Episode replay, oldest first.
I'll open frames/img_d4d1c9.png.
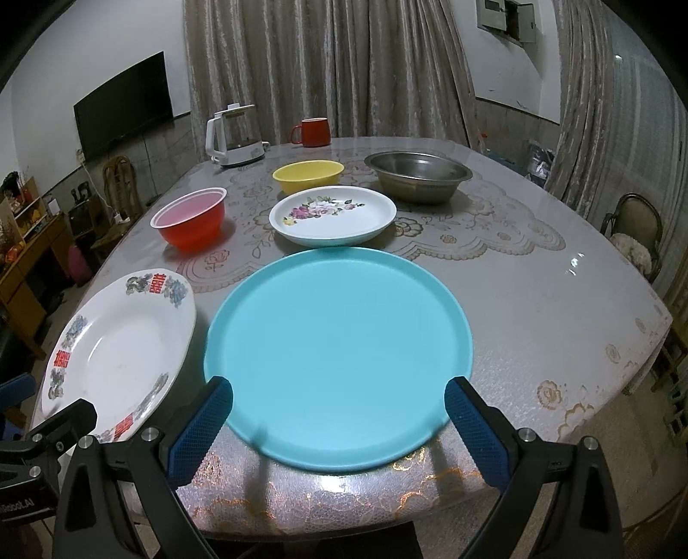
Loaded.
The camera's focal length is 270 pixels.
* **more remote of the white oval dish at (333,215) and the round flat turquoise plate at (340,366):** The white oval dish.
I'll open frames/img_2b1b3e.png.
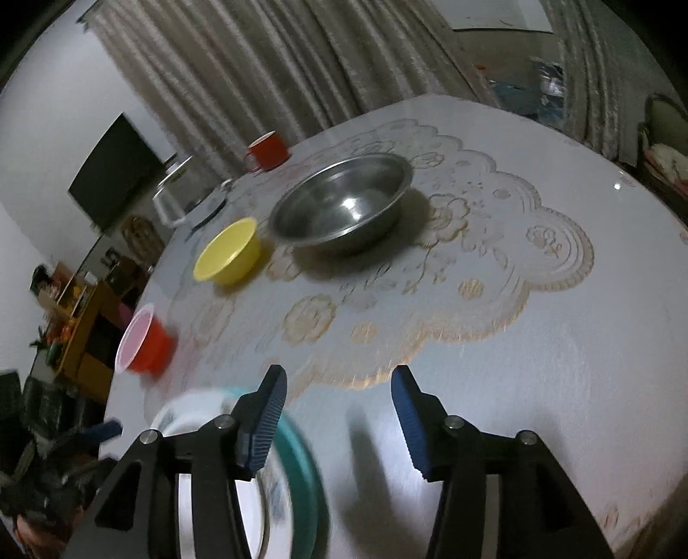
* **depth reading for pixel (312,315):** 0.250 m.
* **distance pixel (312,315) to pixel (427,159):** 0.289 m.
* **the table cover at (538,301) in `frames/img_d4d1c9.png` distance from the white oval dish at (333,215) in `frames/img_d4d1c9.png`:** 0.269 m.
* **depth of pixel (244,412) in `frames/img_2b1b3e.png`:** 0.079 m.
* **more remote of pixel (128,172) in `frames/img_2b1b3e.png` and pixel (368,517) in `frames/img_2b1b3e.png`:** Pixel (128,172) in `frames/img_2b1b3e.png`.
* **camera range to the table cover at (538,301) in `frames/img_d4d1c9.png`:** 0.217 m.
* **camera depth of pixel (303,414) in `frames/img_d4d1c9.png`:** 0.156 m.
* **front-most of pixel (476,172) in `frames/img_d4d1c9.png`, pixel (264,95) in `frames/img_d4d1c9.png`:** Pixel (476,172) in `frames/img_d4d1c9.png`.
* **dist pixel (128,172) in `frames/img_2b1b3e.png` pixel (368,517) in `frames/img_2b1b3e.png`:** 2.435 m.
